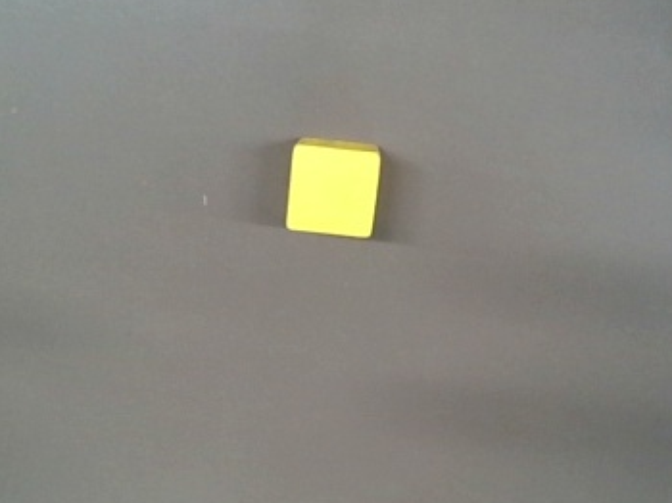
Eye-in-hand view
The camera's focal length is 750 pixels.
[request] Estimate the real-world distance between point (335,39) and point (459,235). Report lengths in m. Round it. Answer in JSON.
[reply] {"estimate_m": 0.14}
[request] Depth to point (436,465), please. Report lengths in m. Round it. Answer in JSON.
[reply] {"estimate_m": 0.52}
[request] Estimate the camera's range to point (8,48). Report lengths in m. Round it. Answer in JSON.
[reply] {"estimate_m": 0.47}
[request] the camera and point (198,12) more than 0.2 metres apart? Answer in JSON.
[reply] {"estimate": true}
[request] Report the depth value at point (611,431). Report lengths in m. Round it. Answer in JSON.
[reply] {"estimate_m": 0.51}
